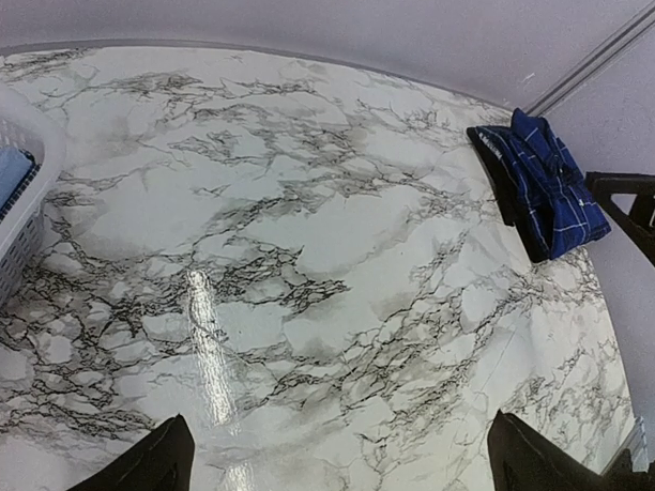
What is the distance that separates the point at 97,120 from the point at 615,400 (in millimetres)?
856

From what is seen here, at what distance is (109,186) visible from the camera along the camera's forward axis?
0.276m

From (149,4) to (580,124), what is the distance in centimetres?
81.5

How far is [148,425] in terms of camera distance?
21.8 cm

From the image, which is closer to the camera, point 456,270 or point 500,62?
point 456,270

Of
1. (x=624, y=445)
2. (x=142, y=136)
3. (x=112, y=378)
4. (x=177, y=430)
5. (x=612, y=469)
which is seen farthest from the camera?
(x=624, y=445)

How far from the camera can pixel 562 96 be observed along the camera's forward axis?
0.643 m

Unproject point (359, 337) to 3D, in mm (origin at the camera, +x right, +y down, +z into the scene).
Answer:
(28, 83, 317)

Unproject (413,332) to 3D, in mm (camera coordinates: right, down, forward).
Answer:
(85, 85, 343)

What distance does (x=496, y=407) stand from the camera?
347 millimetres

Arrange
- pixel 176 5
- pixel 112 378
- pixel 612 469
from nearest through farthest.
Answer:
1. pixel 112 378
2. pixel 176 5
3. pixel 612 469

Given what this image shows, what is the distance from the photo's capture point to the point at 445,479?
28.8 cm

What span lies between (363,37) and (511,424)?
0.522 m

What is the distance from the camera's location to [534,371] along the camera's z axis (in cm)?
39.3

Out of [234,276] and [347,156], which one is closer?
[234,276]

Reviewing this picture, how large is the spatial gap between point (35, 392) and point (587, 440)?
2.179 ft

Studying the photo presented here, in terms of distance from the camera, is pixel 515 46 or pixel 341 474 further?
pixel 515 46

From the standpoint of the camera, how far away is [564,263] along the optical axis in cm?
52.3

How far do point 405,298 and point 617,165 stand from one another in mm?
590

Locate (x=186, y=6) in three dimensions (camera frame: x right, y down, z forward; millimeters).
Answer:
(-172, -289, 350)

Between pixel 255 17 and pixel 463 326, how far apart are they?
1.488 feet

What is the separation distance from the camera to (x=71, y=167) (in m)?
0.266

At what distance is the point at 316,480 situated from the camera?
24.8 cm
